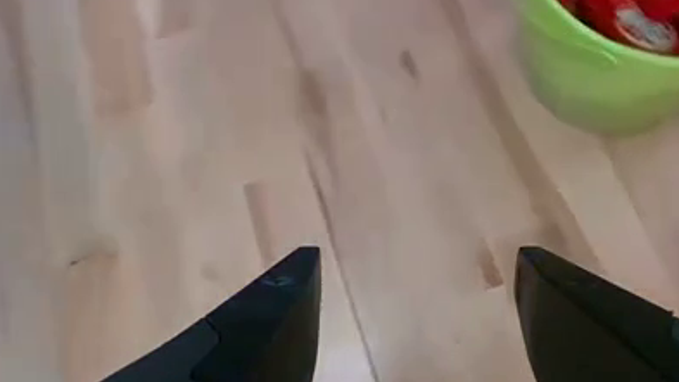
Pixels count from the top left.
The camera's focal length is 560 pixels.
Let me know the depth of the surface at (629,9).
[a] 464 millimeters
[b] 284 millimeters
b

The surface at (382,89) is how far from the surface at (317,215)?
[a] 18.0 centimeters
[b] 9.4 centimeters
b

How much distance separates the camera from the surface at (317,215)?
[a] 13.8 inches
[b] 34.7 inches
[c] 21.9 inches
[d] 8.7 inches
a

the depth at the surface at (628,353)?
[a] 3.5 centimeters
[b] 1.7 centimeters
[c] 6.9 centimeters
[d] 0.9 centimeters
c

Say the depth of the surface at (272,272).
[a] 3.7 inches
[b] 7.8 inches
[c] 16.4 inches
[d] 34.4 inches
a

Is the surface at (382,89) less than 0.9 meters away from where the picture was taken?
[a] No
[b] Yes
b

